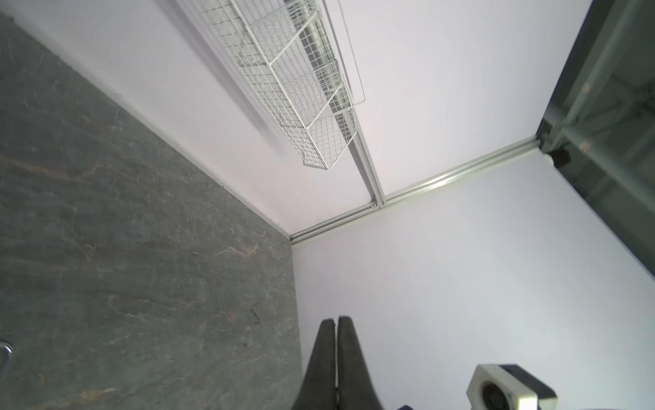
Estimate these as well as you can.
Of point (358, 100) and point (391, 362), the one sitting further away is point (391, 362).
From where the picture was taken, point (183, 77) is about 17.6 inches away.
Along the camera's viewing axis, point (370, 110) is 22.2 inches out.
